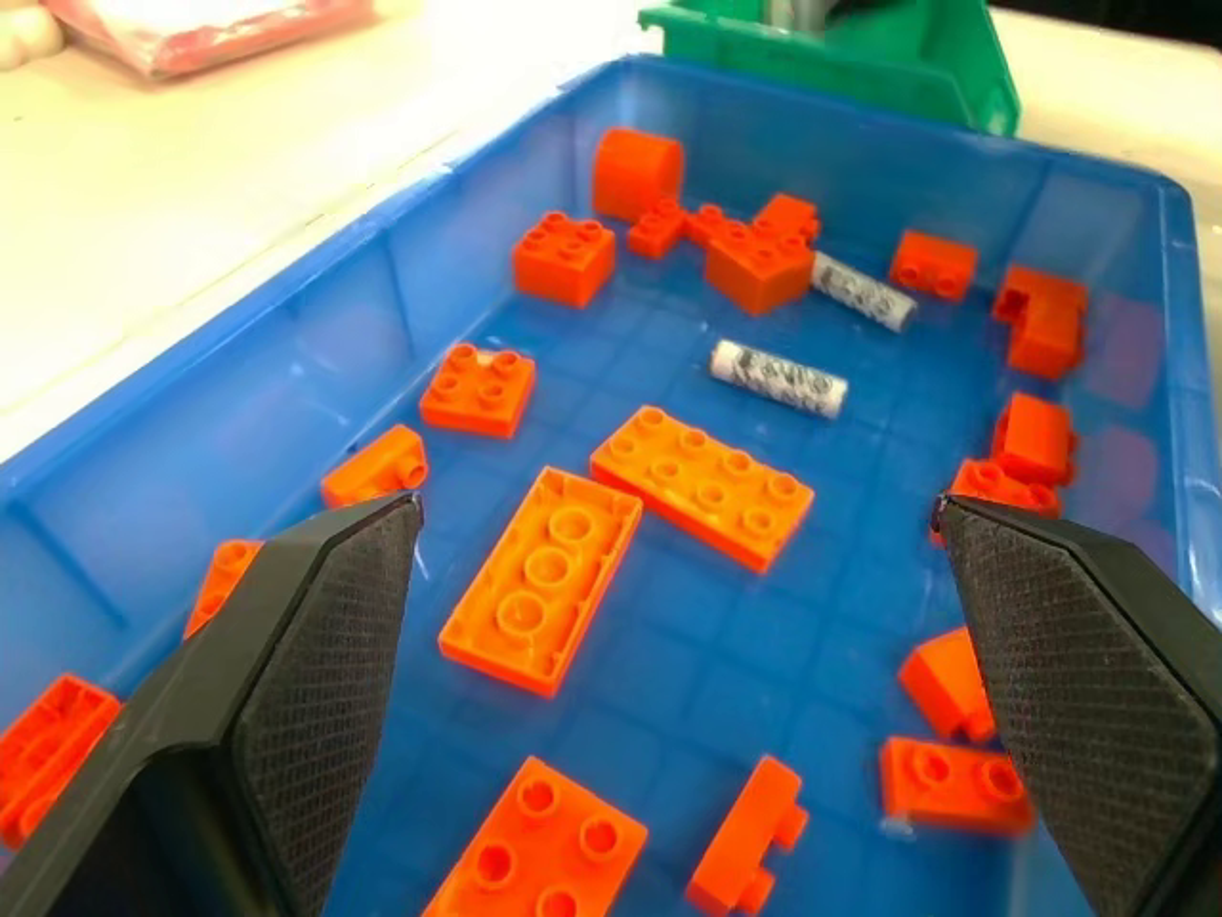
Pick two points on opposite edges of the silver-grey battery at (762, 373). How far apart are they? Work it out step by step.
Real size ≈ 4.6 cm
Edge pixels: (711, 356), (843, 400)
Apparent size = √((843 - 711)² + (400 - 356)²) = 139 px
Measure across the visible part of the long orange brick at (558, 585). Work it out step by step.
Real size ≈ 3.2 cm
Edge pixels: (492, 552), (598, 605)
Apparent size = √((598 - 492)² + (605 - 552)²) = 119 px
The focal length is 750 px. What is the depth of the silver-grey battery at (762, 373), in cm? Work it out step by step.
Depth = focal length · real size / apparent size = 750 · 4.6 / 139 = 24.8 cm
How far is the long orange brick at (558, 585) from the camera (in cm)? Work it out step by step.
Depth = focal length · real size / apparent size = 750 · 3.2 / 119 = 20.2 cm
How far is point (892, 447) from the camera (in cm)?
24.5
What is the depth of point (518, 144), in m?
0.274
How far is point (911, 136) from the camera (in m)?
0.295
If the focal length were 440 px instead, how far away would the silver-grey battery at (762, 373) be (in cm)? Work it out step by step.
Depth = focal length · real size / apparent size = 440 · 4.6 / 139 = 14.6 cm
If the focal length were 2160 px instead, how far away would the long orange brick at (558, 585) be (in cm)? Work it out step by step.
Depth = focal length · real size / apparent size = 2160 · 3.2 / 119 = 58.1 cm
